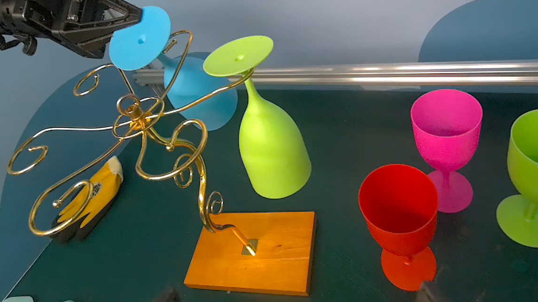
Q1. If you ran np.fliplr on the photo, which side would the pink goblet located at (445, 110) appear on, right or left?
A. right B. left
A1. B.

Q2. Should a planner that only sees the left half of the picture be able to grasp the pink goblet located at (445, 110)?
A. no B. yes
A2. A.

